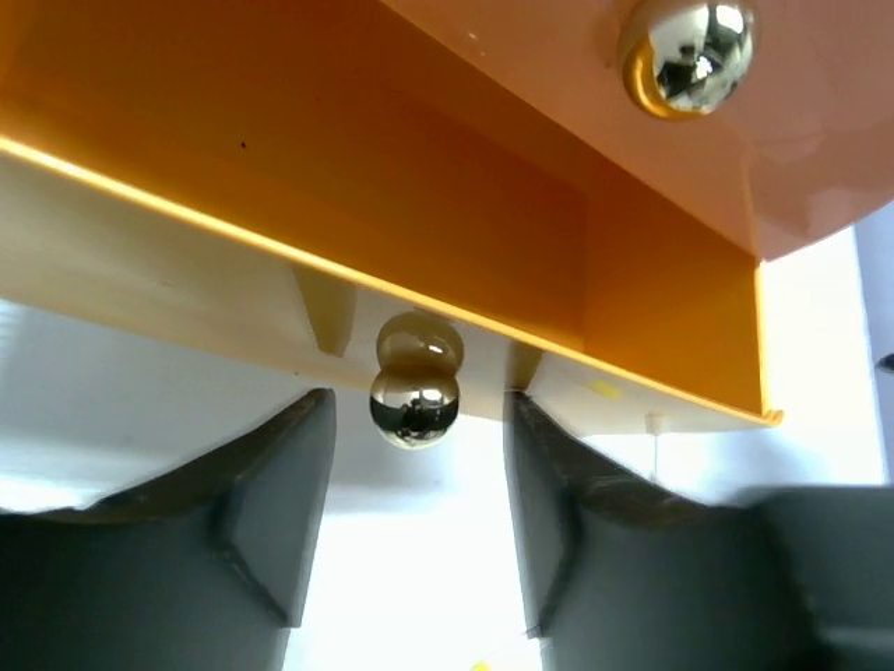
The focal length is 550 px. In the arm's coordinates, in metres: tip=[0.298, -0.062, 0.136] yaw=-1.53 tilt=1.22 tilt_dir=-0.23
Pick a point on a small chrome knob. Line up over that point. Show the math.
Small chrome knob: at (685, 49)
Where the gripper would land: (416, 402)
Gap right in the image ≈ -0.007 m, ignoring height (the point only appears right of the landing spot because of the viewpoint)
Gap up in the image ≈ 0.047 m
Image right, in the arm's axes = (cos(yaw), sin(yaw)) = (cos(-1.53), sin(-1.53)) = (0.041, -0.999)
Image up, in the arm's axes = (-sin(yaw), cos(yaw)) = (0.999, 0.041)
Move = gap right · image right + gap up · image up = -0.007 · (0.041, -0.999) + 0.047 · (0.999, 0.041) = (0.047, 0.009) m
Target = tip + move = (0.298, -0.062) + (0.047, 0.009) = (0.345, -0.053) m
Length of the move = √(0.047² + 0.009²) = 0.048 m
Lined up already (within 0.02 m)? 0.048 ≥ 0.02, so no
